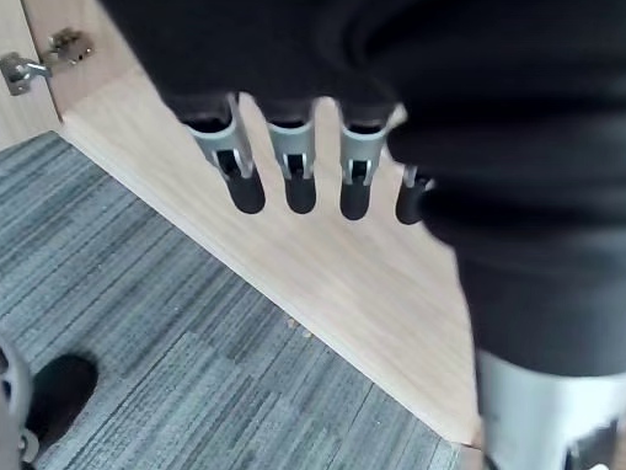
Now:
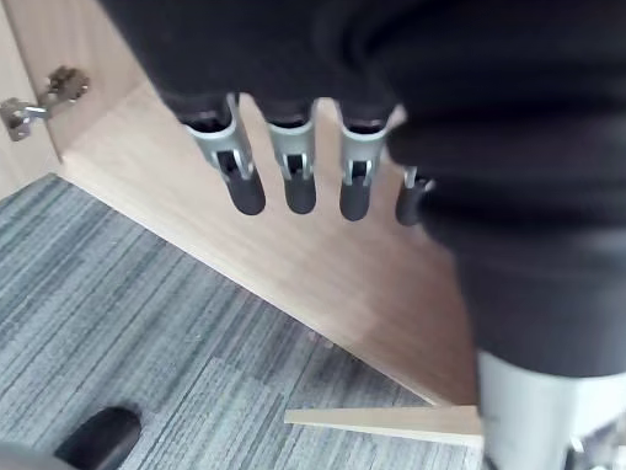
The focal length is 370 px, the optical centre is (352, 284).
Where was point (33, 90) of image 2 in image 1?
[35, 47]
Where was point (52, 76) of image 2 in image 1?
[56, 36]
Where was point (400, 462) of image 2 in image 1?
[363, 458]
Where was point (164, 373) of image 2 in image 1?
[136, 340]
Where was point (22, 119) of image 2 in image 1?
[23, 75]
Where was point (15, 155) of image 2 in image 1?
[14, 109]
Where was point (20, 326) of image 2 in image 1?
[2, 276]
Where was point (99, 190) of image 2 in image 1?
[96, 153]
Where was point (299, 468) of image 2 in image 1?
[259, 450]
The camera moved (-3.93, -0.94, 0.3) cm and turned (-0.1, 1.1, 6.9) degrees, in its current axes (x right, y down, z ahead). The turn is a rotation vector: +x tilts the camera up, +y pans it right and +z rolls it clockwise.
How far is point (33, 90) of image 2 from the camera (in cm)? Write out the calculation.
Same point in image 1: (35, 47)
Lens distortion: small
Corrected for the turn = (35, 47) rotated by (0.1, -1.1, -6.9) degrees = (-5, 83)
Disparity in x = -5 - 33 = -38 px
Pixels from centre = -5 - 352 = -357 px
Depth = (focal length * move right - pixels from centre * move ahead) / disparity = (370 * (-3.93) - (-357) * 0.3) / (-38) = (-1454.1 - (-107.1)) / (-38) = -1347 / (-38) = 35.4 cm
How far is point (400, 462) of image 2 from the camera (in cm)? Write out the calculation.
Same point in image 1: (363, 458)
Lens distortion: small
Corrected for the turn = (363, 458) rotated by (0.1, -1.1, -6.9) degrees = (377, 455)
Disparity in x = 377 - 400 = -23 px
Pixels from centre = 377 - 352 = 25 px
Depth = (focal length * move right - pixels from centre * move ahead) / disparity = (370 * (-3.93) - 25 * 0.3) / (-23) = (-1454.1 - 7.5) / (-23) = -1461.6 / (-23) = 63.5 cm
